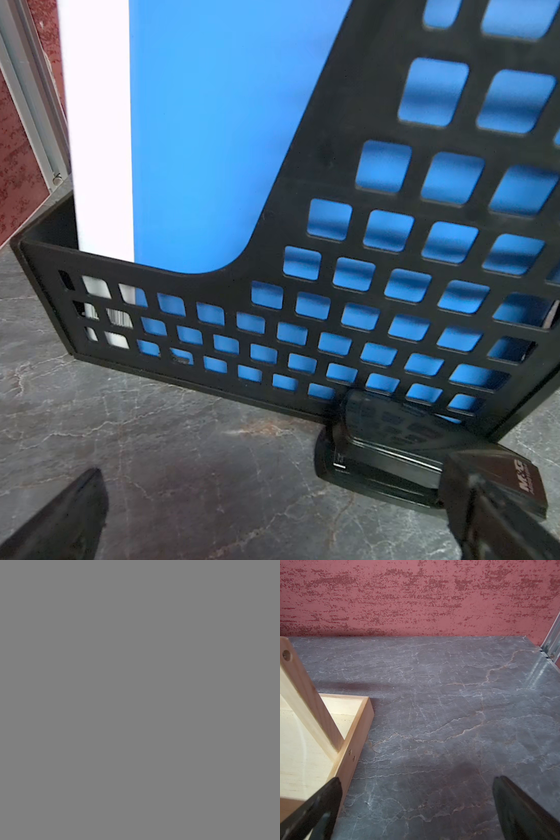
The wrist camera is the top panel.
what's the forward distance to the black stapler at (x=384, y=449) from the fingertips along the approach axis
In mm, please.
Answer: 45 millimeters more.
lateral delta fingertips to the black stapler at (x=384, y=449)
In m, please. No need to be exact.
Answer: Something like 0.05 meters right.
